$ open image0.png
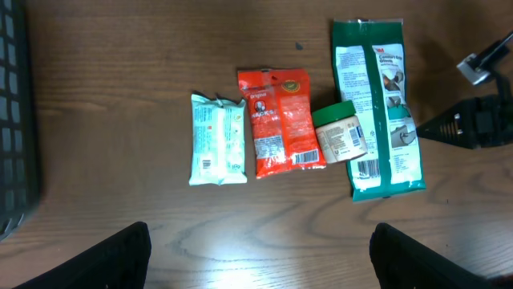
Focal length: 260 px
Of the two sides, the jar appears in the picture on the right.
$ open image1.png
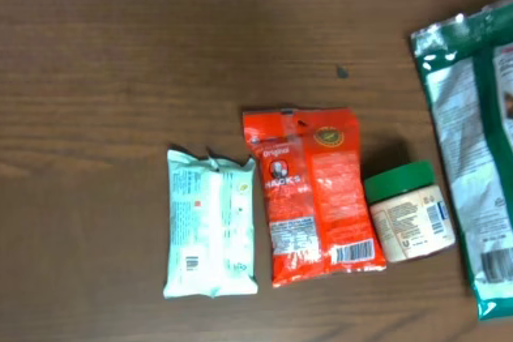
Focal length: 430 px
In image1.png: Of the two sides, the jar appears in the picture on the right.
